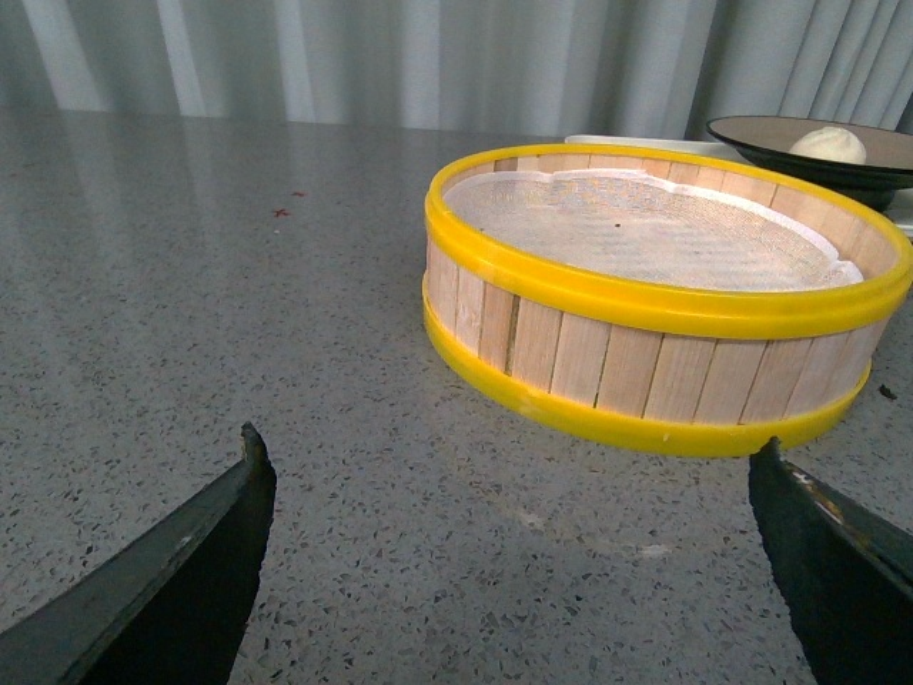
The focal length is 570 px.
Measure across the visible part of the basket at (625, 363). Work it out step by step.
Actual size: about 18.2 cm
Edge pixels: (427, 260), (878, 340)
Apparent size = sqrt((878 - 427)^2 + (340 - 260)^2) = 458 px
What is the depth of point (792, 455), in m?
0.22
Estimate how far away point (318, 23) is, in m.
0.66
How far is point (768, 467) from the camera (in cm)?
9.4
